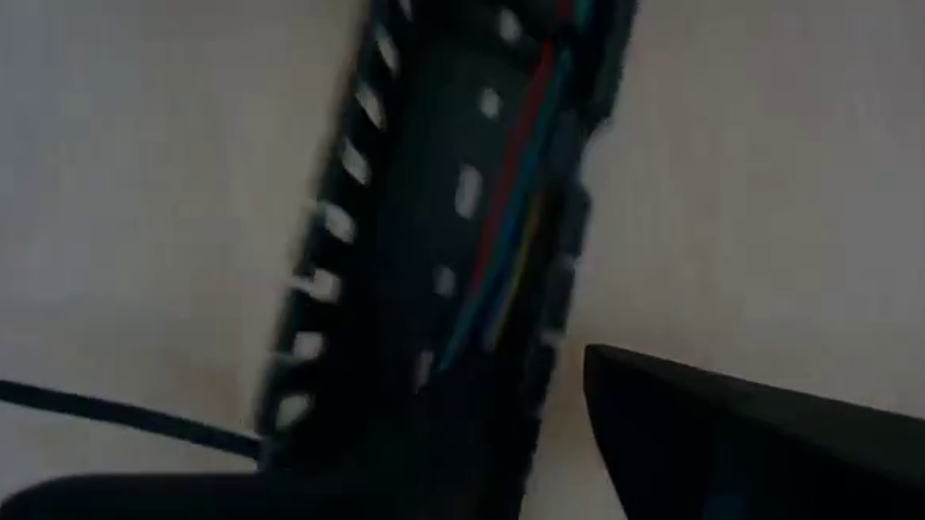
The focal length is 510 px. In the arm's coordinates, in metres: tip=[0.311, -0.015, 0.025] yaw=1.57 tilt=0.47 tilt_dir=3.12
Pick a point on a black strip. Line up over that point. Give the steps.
Black strip: pixel (32, 397)
Going straight down, the gripper lands at: (535, 362)
Offset right in the picture: about -0.131 m
Offset up in the picture: about -0.008 m
Picture right, in the arm's axes = (cos(yaw), sin(yaw)) = (cos(1.57), sin(1.57)) = (0.001, 1.000)
Picture up, in the arm's axes = (-sin(yaw), cos(yaw)) = (-1.000, 0.001)
Move = offset right * picture right + offset up * picture up = -0.131 * (0.001, 1.000) + (-0.008) * (-1.000, 0.001) = (0.008, -0.131) m
Target = tip + move = (0.311, -0.015) + (0.008, -0.131) = (0.319, -0.146) m
Distance to move = sqrt(0.008^2 + (-0.131)^2) = 0.131 m
Lined up to begin with (within 0.02 m)? 0.131 >= 0.02, so no
